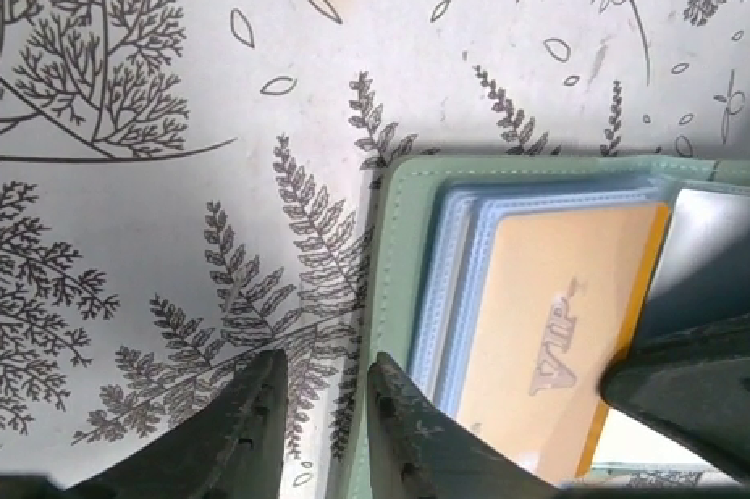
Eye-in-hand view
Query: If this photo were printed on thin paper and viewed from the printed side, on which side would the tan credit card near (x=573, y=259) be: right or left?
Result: right
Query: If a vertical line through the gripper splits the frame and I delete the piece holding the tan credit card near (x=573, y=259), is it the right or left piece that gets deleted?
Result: right
